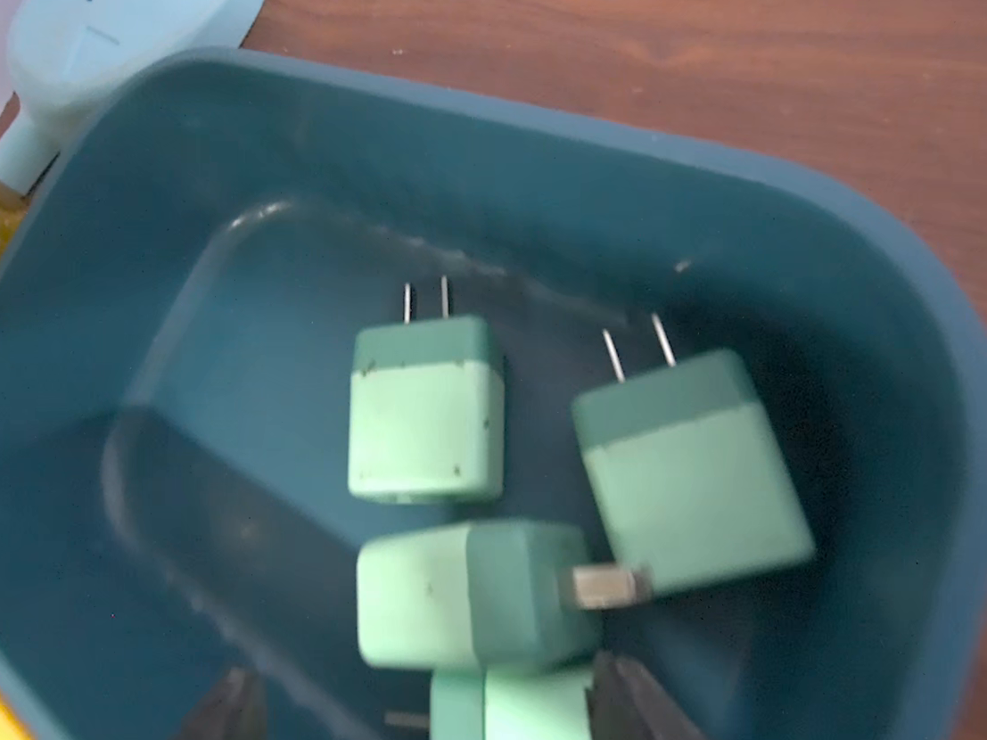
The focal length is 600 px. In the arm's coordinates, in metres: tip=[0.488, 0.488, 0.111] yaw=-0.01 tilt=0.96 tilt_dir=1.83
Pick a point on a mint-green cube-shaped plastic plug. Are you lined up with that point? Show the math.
Mint-green cube-shaped plastic plug: at (472, 595)
Spot straight below the gripper: (494, 691)
Offset right in the picture ≈ 0.002 m
Offset up in the picture ≈ 0.018 m
Picture right, in the arm's axes = (cos(yaw), sin(yaw)) = (cos(-0.01), sin(-0.01)) = (1.000, -0.010)
Picture up, in the arm's axes = (-sin(yaw), cos(yaw)) = (0.010, 1.000)
Move = offset right * picture right + offset up * picture up = 0.002 * (1.000, -0.010) + 0.018 * (0.010, 1.000) = (0.002, 0.018) m
Target = tip + move = (0.488, 0.488) + (0.002, 0.018) = (0.490, 0.506) m
Distance to move = sqrt(0.002^2 + 0.018^2) = 0.018 m
Lined up (within 0.02 m)? 0.018 < 0.02, so yes
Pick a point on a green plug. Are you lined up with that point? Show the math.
Green plug: at (424, 368)
Spot straight below the gripper: (494, 691)
Offset right in the picture ≈ -0.015 m
Offset up in the picture ≈ 0.079 m
Picture right, in the arm's axes = (cos(yaw), sin(yaw)) = (cos(-0.01), sin(-0.01)) = (1.000, -0.010)
Picture up, in the arm's axes = (-sin(yaw), cos(yaw)) = (0.010, 1.000)
Move = offset right * picture right + offset up * picture up = -0.015 * (1.000, -0.010) + 0.079 * (0.010, 1.000) = (-0.014, 0.079) m
Target = tip + move = (0.488, 0.488) + (-0.014, 0.079) = (0.474, 0.567) m
Distance to move = sqrt((-0.014)^2 + 0.079^2) = 0.080 m
Lined up (within 0.02 m)? 0.080 >= 0.02, so no
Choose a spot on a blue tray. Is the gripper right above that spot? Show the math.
Blue tray: at (140, 528)
Spot straight below the gripper: (494, 691)
Offset right in the picture ≈ -0.140 m
Offset up in the picture ≈ 0.049 m
Picture right, in the arm's axes = (cos(yaw), sin(yaw)) = (cos(-0.01), sin(-0.01)) = (1.000, -0.010)
Picture up, in the arm's axes = (-sin(yaw), cos(yaw)) = (0.010, 1.000)
Move = offset right * picture right + offset up * picture up = -0.140 * (1.000, -0.010) + 0.049 * (0.010, 1.000) = (-0.140, 0.050) m
Target = tip + move = (0.488, 0.488) + (-0.140, 0.050) = (0.348, 0.538) m
Distance to move = sqrt((-0.140)^2 + 0.050^2) = 0.149 m
Lined up (within 0.02 m)? 0.149 >= 0.02, so no
